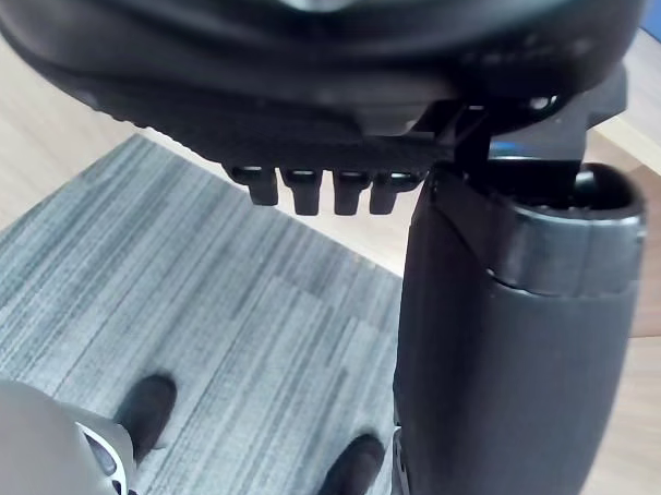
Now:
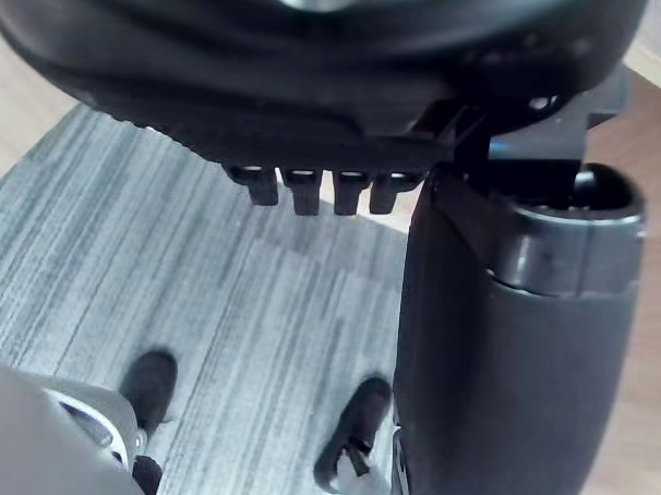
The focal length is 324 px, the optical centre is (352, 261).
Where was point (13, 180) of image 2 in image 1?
[63, 194]
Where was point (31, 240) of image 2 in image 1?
[67, 251]
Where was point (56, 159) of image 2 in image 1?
[105, 180]
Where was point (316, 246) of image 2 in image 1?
[332, 291]
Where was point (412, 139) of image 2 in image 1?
on the gripper
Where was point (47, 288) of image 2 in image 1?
[72, 299]
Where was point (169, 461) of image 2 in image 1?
[151, 492]
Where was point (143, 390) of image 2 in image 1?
[141, 414]
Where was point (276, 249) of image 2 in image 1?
[292, 288]
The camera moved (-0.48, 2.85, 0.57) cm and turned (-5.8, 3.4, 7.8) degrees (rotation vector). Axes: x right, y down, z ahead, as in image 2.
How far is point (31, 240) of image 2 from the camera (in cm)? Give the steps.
Same point in image 1: (67, 251)
Lens distortion: small
Corrected for the turn = (67, 251) rotated by (5.8, -3.4, -7.8) degrees = (29, 259)
Parallax in y = 259 − 240 = 19 px
Pixels from centre = 259 − 261 = -2 px
Depth = (focal length × move down − pixels from centre × move ahead) / parallax = (324 × 2.85 − (-2) × 0.57) / 19 = (923.4 − (-1.14)) / 19 = 924.54 / 19 = 48.7 cm
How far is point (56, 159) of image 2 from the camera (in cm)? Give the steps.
Same point in image 1: (105, 180)
Lens distortion: small
Corrected for the turn = (105, 180) rotated by (5.8, -3.4, -7.8) degrees = (54, 178)
Parallax in y = 178 − 159 = 19 px
Pixels from centre = 178 − 261 = -83 px
Depth = (focal length × move down − pixels from centre × move ahead) / parallax = (324 × 2.85 − (-83) × 0.57) / 19 = (923.4 − (-47.31)) / 19 = 970.71 / 19 = 51.1 cm
